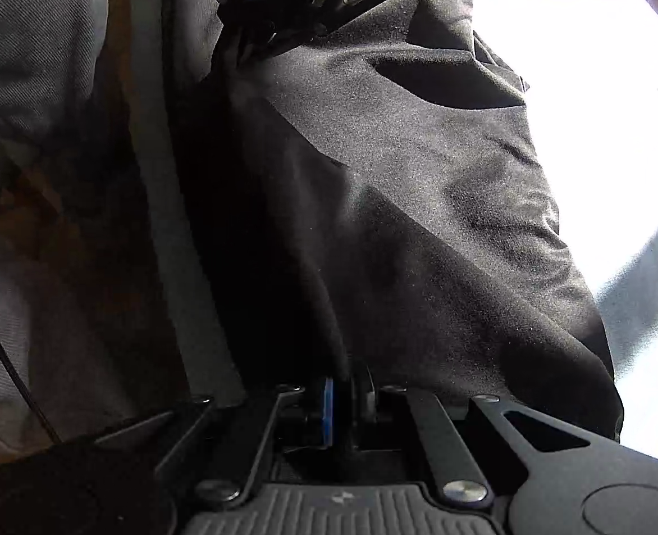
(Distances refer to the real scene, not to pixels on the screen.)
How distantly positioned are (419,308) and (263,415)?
0.114 m

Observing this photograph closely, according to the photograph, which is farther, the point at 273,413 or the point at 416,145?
the point at 416,145

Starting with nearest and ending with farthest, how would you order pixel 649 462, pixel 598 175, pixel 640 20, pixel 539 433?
pixel 649 462 → pixel 539 433 → pixel 598 175 → pixel 640 20

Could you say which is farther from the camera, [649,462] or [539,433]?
[539,433]

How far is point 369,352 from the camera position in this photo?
0.581 ft

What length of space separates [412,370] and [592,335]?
0.414ft

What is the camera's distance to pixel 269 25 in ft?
0.643

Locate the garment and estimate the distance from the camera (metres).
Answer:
(413, 196), 0.240 metres

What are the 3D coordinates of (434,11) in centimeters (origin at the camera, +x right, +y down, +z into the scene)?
(8.1, -20.4, 28.2)

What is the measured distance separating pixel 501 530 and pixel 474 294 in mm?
144

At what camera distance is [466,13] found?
0.948ft

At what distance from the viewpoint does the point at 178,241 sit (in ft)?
0.717

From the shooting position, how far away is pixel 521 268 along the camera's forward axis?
23.3 cm

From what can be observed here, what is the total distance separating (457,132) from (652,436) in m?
0.268

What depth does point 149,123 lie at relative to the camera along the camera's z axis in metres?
0.239

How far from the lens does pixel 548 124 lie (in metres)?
0.291

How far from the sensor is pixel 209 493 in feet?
0.181

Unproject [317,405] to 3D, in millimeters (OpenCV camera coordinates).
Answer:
(-3, 34, 100)
